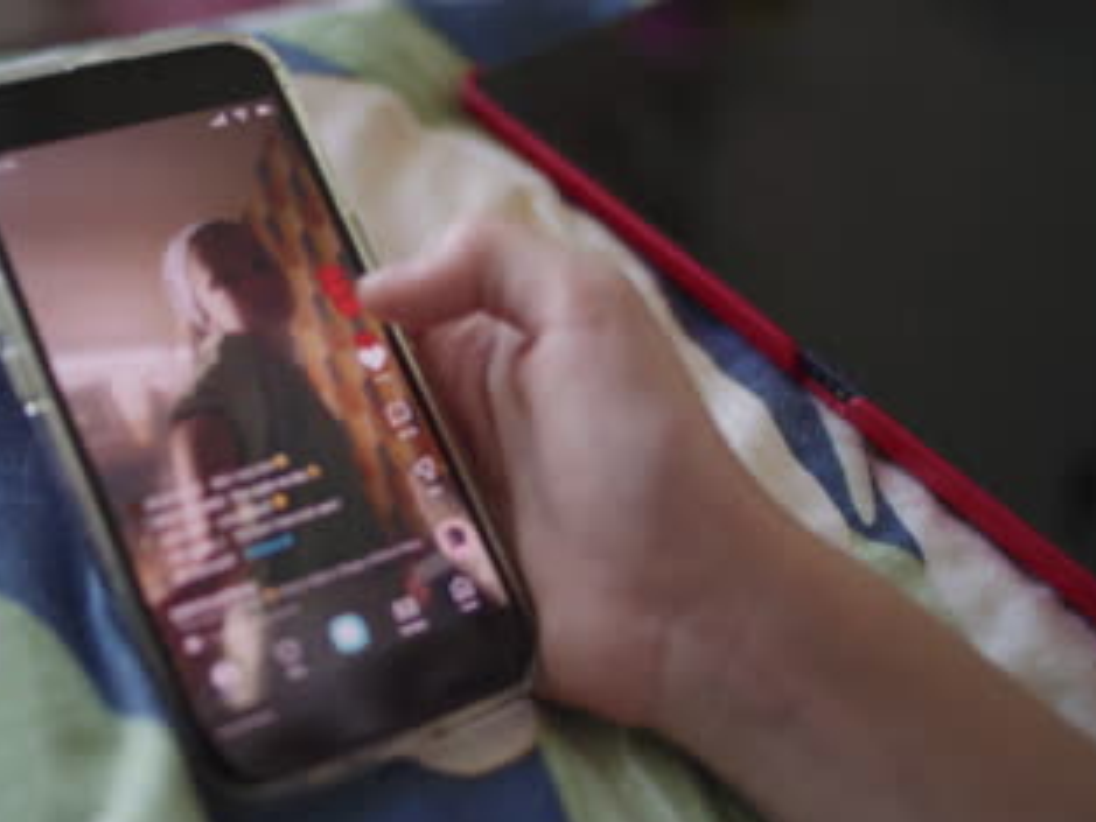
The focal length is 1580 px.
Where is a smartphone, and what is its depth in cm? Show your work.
Position in the image: (229, 407)
Opposite edges: (61, 64), (404, 750)
Span in the image = sqrt((404 - 61)^2 + (750 - 64)^2) = 767 px
Actual span ≈ 13.8 cm
Distance = focal length * actual span / span in the image = 1580 * 13.8 / 767 = 28.4 cm
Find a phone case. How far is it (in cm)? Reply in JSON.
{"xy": [36, 390], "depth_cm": 27.5}
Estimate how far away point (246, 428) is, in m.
0.286
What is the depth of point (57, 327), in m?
0.280
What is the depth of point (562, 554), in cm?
28.7
